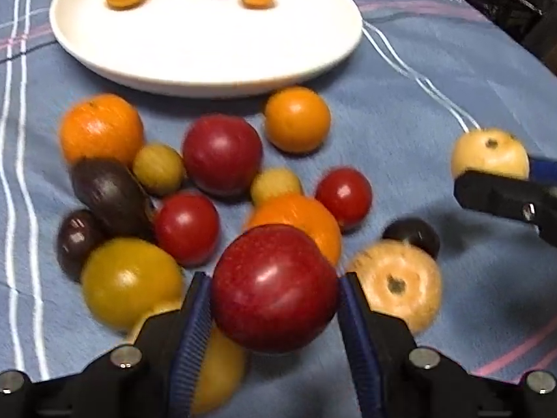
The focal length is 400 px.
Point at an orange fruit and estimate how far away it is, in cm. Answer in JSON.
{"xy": [105, 125], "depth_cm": 18.7}
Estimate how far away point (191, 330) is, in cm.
8.8
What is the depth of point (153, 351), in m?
0.080
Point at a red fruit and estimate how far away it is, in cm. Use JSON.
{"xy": [275, 287], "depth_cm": 10.2}
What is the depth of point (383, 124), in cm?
26.5
